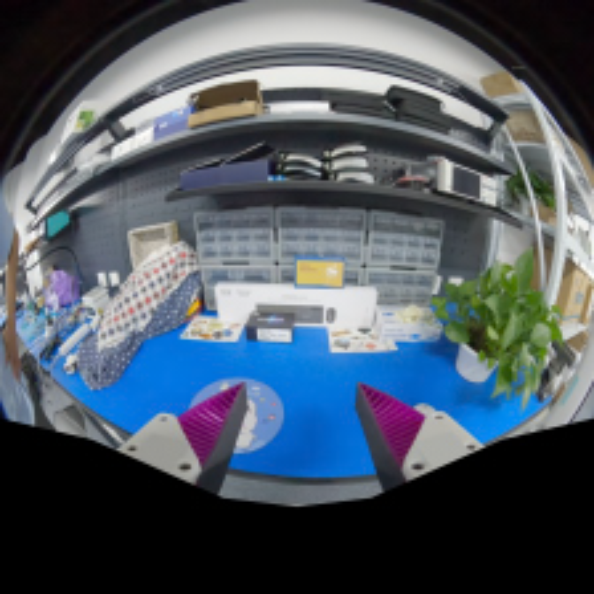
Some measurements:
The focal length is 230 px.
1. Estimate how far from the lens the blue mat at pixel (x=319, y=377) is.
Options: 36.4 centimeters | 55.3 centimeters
55.3 centimeters
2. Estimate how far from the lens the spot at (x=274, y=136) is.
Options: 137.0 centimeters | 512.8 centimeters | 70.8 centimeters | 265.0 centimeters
70.8 centimeters
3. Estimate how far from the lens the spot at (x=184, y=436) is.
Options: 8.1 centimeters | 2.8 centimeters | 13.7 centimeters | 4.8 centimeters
8.1 centimeters
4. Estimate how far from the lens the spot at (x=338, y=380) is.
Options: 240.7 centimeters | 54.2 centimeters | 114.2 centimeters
54.2 centimeters
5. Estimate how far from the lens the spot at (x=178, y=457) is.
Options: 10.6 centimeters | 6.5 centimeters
6.5 centimeters
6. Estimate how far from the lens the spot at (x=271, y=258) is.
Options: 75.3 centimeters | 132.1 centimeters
75.3 centimeters
